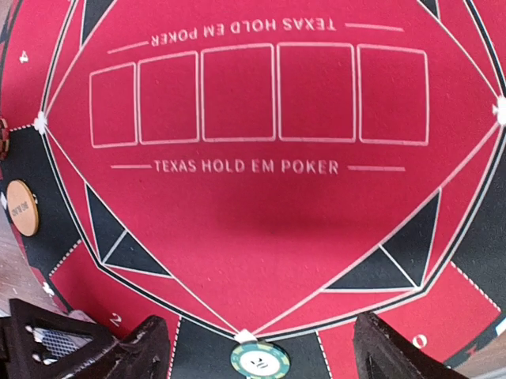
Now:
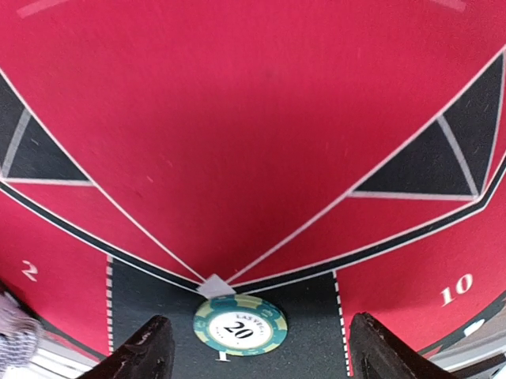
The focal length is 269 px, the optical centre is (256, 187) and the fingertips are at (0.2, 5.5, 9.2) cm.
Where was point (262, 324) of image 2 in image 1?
[273, 360]
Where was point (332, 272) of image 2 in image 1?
[315, 332]
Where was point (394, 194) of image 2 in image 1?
[351, 290]
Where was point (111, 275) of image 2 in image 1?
[179, 326]
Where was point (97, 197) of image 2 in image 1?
[175, 284]
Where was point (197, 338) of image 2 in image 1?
[232, 367]
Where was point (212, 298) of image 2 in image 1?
[243, 343]
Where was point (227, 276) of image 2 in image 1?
[252, 330]
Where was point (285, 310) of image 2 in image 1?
[288, 353]
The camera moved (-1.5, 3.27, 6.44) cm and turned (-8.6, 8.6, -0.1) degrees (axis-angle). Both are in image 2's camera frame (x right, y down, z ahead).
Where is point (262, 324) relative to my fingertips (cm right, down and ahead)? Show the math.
Same point in image 1: (273, 360)
Lens distortion: too large to triangulate
Estimated depth ≈ 10.0 cm
Right of the camera ≈ 0.2 cm
Down from the camera ≈ 5.6 cm
From the fingertips = (right, down, depth) - fingertips = (0.2, 5.6, 10.0) - (0.2, 5.5, 9.2) = (0.0, 0.1, 0.8) cm
Between the fingers? maybe
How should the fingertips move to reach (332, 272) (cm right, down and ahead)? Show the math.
Same point in image 1: (315, 332)
Lens distortion: too large to triangulate
Estimated depth ≈ 9.3 cm
Right of the camera ≈ 2.8 cm
Down from the camera ≈ 3.1 cm
From the fingertips = (right, down, depth) - fingertips = (2.8, 3.1, 9.3) - (0.2, 5.5, 9.2) = (2.6, -2.4, 0.1) cm
Between the fingers? no
